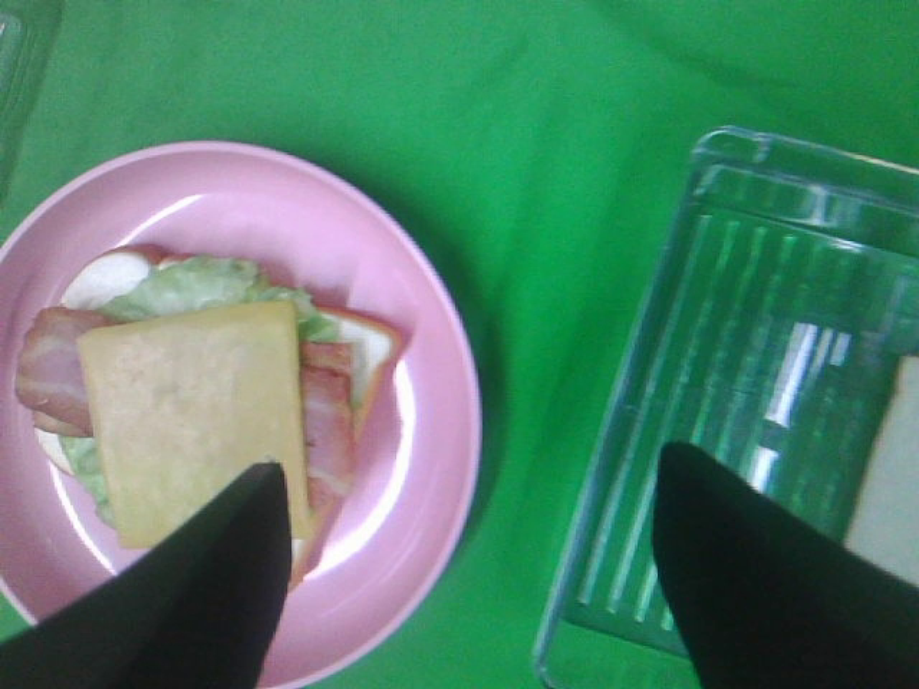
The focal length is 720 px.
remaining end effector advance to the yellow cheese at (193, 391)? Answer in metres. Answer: 0.148 m
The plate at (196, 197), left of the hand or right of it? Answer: Left
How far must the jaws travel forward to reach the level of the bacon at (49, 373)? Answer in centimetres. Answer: 15.4 cm
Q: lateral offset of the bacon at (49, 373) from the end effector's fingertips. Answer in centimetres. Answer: Left 15.4 cm
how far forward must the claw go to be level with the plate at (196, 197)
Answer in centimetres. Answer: 19.0 cm
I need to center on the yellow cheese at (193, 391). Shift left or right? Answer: Left
